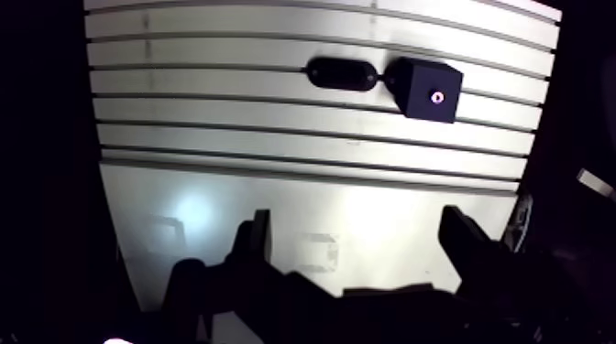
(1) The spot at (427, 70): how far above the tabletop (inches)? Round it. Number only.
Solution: 3
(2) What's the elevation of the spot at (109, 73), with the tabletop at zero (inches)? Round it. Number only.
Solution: 0
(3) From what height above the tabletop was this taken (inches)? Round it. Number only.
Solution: 21
